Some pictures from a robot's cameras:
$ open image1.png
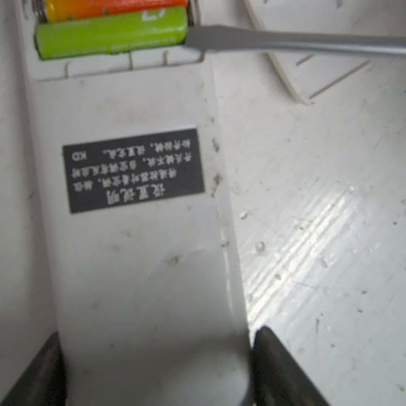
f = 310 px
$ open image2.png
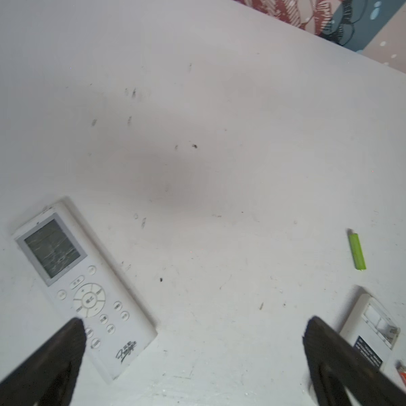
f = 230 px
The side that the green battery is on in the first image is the left.
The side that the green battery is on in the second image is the right.
